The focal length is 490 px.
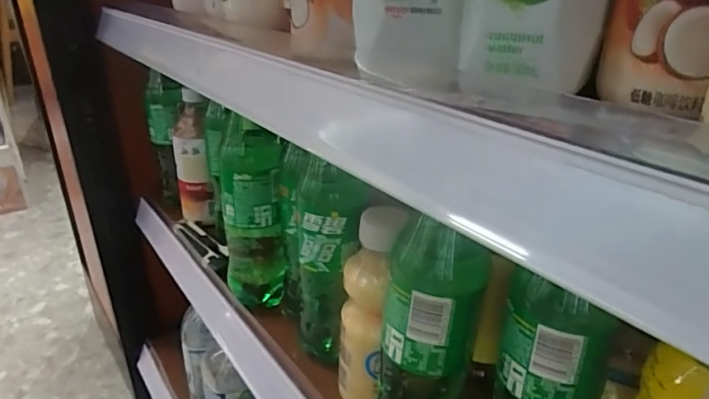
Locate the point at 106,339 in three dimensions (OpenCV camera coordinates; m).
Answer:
(-0.561, 0.316, 1.110)

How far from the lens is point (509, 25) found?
0.198 metres

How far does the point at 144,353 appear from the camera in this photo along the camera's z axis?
889 millimetres

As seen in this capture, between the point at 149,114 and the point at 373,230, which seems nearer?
the point at 373,230

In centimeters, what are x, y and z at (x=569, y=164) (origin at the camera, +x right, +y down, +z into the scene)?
(6.6, -1.1, 15.0)

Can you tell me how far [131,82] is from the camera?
701mm

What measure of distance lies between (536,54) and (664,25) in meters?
0.044

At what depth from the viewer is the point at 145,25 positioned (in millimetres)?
518

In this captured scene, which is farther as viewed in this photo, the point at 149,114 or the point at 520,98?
the point at 149,114

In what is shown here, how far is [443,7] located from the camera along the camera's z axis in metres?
0.220

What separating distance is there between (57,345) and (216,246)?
819 millimetres

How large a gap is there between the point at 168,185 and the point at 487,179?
2.199 ft

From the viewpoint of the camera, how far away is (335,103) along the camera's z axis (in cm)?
24.6

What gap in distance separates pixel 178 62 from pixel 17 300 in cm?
124.1

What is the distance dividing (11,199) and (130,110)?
5.050 feet

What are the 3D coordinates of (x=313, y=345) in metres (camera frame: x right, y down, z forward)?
(-0.038, 0.137, 0.462)

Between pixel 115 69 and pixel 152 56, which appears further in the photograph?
pixel 115 69

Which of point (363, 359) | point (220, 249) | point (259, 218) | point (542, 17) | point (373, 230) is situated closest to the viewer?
point (542, 17)

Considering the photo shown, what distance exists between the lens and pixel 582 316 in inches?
10.01

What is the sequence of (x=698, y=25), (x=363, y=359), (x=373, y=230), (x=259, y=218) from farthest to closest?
(x=259, y=218) → (x=363, y=359) → (x=373, y=230) → (x=698, y=25)

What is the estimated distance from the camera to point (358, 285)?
1.173 ft

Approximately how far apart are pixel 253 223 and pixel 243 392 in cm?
22.9

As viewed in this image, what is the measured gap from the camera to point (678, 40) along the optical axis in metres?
0.171
